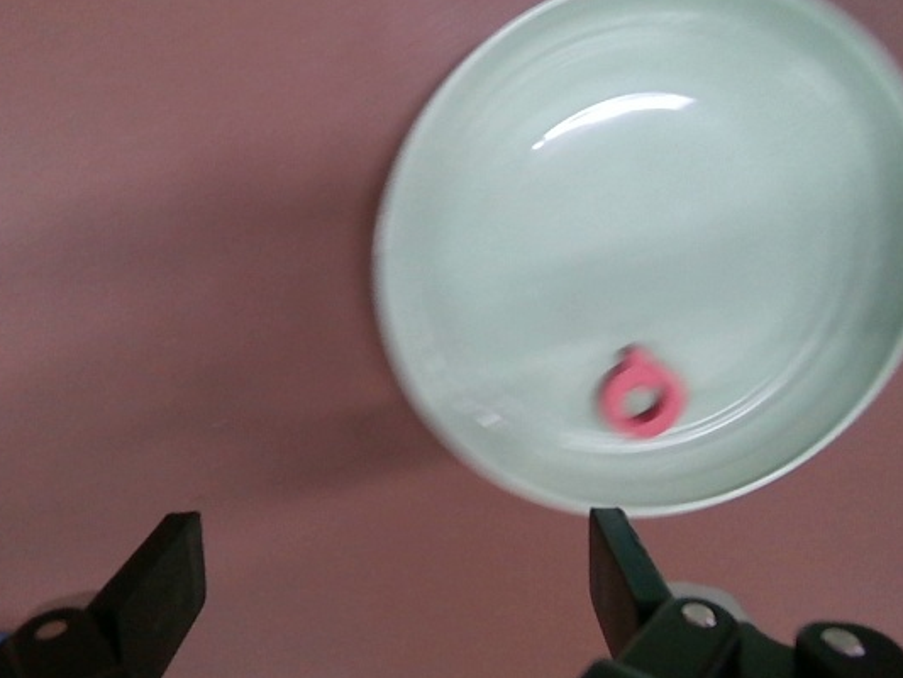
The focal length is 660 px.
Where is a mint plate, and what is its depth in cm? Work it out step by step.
Location: (453, 212)
Opposite edges: (541, 6), (777, 477)
Apparent span = sqrt((777 - 541)^2 + (477 - 6)^2) = 527 px
Physical span ≈ 19.8 cm
Distance = focal length * physical span / apparent span = 660 * 19.8 / 527 = 24.8 cm
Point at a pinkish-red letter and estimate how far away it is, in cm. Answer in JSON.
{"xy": [639, 394], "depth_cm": 26.5}
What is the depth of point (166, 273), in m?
0.26
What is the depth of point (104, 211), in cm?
25.0
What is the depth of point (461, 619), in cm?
29.8
